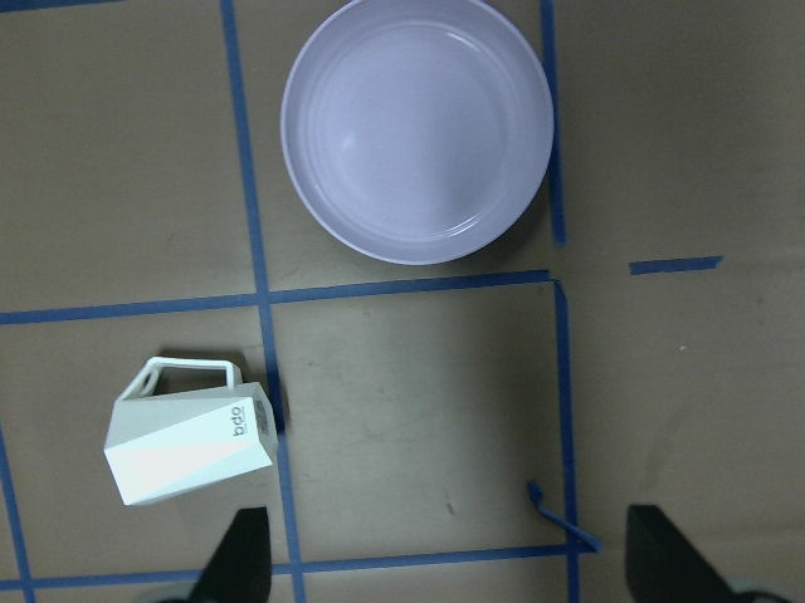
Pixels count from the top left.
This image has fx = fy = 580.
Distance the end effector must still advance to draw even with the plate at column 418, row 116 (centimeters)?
30.3 centimeters
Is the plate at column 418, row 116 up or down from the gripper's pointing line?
up
